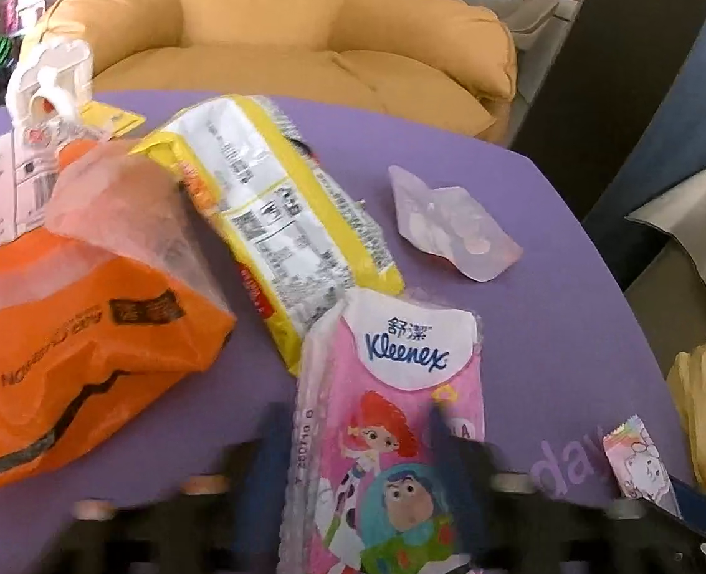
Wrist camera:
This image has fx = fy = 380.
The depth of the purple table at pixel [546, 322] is 19.3 centimetres.
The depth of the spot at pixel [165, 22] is 47.7 centimetres.
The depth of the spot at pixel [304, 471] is 10.4 centimetres.
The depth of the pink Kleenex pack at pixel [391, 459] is 10.5 centimetres.
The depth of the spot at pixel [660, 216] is 45.4 centimetres.
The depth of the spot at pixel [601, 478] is 13.8 centimetres.
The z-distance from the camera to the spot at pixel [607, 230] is 53.5 centimetres.
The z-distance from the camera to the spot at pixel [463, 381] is 12.3 centimetres.
